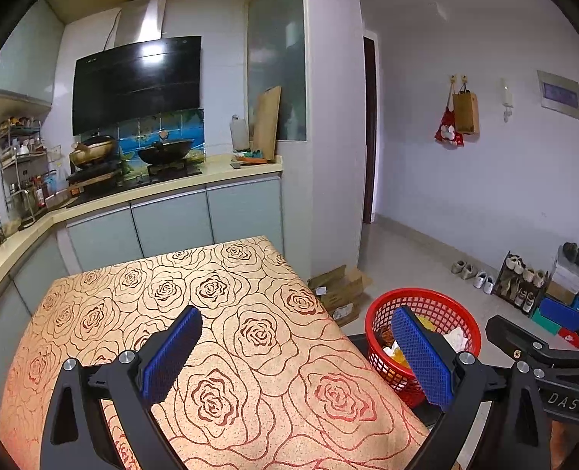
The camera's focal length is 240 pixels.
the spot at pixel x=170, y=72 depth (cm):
105.5
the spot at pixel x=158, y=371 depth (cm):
6.3
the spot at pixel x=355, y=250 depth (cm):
126.7
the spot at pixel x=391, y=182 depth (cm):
223.5
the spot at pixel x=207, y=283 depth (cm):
43.5
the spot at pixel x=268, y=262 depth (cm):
50.3
